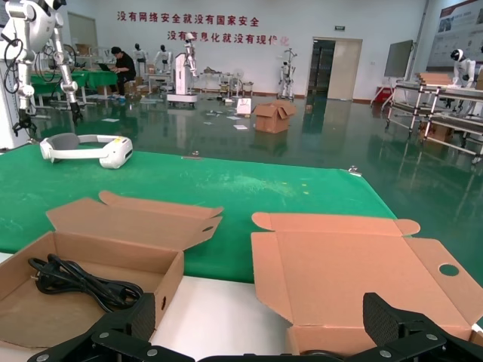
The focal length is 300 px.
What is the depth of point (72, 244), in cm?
51.4
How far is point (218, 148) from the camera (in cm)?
359.4
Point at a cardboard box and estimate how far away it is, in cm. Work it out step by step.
Position in the image: (274, 115)
Opposite edges: (257, 119), (294, 113)
Size in pixels = √((294 − 257)² + (119 − 113)²) = 37 px
Real size ≈ 53.5 cm
Depth = focal length × real size / size in pixels = 300 × 53.5 / 37 = 433.8 cm
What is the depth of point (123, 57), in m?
6.12
